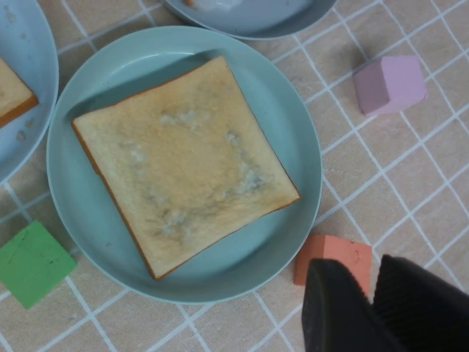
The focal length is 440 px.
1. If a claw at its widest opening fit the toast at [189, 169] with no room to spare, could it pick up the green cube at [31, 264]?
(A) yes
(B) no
A
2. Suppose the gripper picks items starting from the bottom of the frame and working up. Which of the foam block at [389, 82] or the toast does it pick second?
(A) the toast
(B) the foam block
B
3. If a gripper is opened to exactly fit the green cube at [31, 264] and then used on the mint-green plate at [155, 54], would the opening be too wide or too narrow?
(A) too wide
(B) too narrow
B
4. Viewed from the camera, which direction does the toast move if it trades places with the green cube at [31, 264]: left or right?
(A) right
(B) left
B
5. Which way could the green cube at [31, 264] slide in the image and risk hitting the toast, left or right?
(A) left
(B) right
B
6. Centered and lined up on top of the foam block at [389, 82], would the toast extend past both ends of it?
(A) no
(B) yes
B
